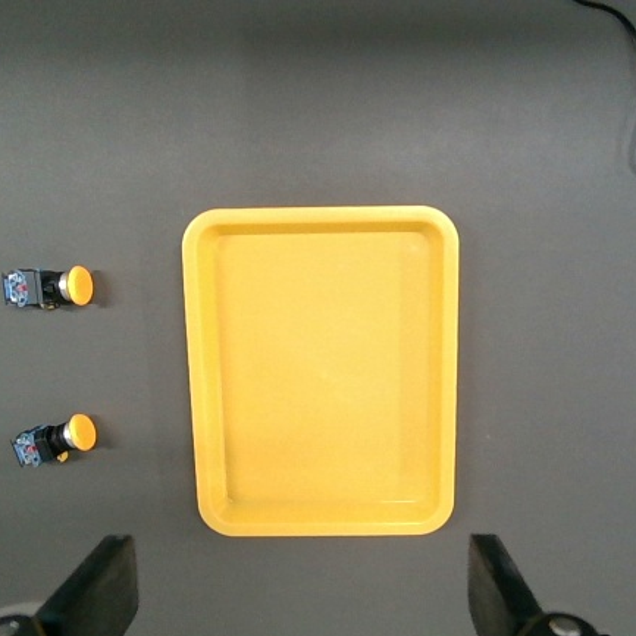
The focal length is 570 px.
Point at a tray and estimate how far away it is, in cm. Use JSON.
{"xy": [322, 309], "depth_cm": 58.0}
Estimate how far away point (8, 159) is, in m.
0.563
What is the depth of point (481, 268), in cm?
56.9
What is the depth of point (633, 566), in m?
0.616
